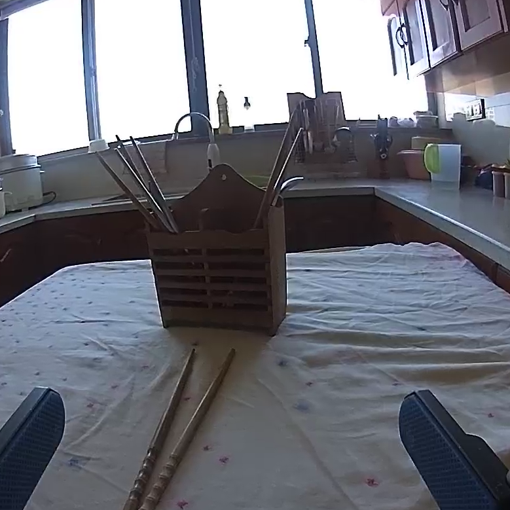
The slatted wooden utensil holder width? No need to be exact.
The physical width of the slatted wooden utensil holder comes out to 157 mm.
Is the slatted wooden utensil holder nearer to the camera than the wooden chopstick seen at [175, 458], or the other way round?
Between the wooden chopstick seen at [175, 458] and the slatted wooden utensil holder, the one closer to the camera is the wooden chopstick.
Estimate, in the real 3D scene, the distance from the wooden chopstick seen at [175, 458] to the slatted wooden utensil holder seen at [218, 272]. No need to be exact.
The distance from the wooden chopstick seen at [175, 458] to the slatted wooden utensil holder seen at [218, 272] is 229 mm.
